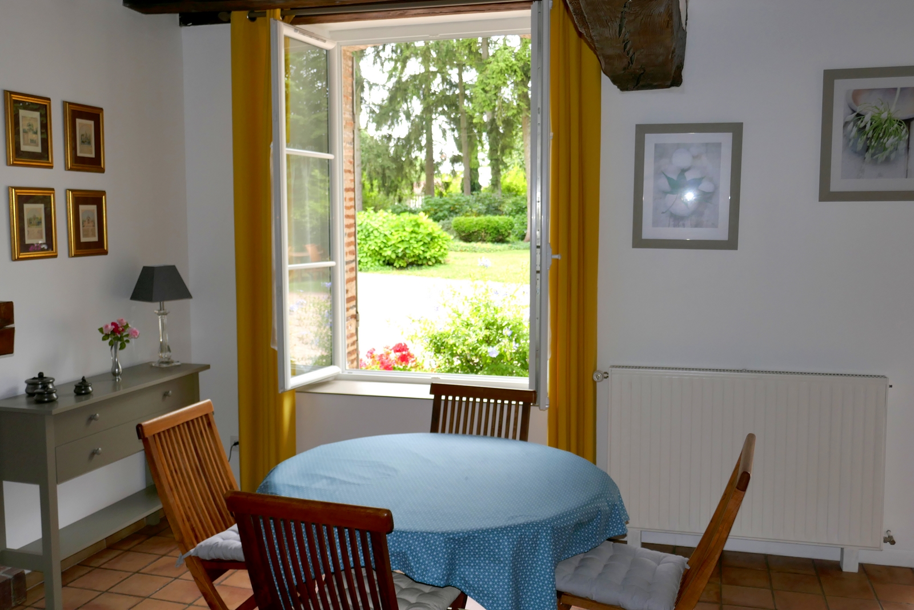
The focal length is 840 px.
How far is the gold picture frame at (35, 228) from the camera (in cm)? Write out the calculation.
Edge pixels: (31, 187), (35, 258)
Real span ≈ 31.0 cm
Apparent span = sqrt((35 - 31)^2 + (258 - 187)^2) = 71 px
Depth = focal length * real span / apparent span = 840 * 31.0 / 71 = 366.8 cm
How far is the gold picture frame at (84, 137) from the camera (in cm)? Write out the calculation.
Edge pixels: (82, 104), (84, 171)
Real span ≈ 31.0 cm
Apparent span = sqrt((84 - 82)^2 + (171 - 104)^2) = 67 px
Depth = focal length * real span / apparent span = 840 * 31.0 / 67 = 388.7 cm
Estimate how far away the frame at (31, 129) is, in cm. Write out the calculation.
Edge pixels: (27, 94), (30, 166)
Real span ≈ 31.3 cm
Apparent span = sqrt((30 - 27)^2 + (166 - 94)^2) = 72 px
Depth = focal length * real span / apparent span = 840 * 31.3 / 72 = 365.2 cm
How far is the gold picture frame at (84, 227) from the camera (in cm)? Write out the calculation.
Edge pixels: (85, 190), (88, 256)
Real span ≈ 31.1 cm
Apparent span = sqrt((88 - 85)^2 + (256 - 190)^2) = 66 px
Depth = focal length * real span / apparent span = 840 * 31.1 / 66 = 395.8 cm
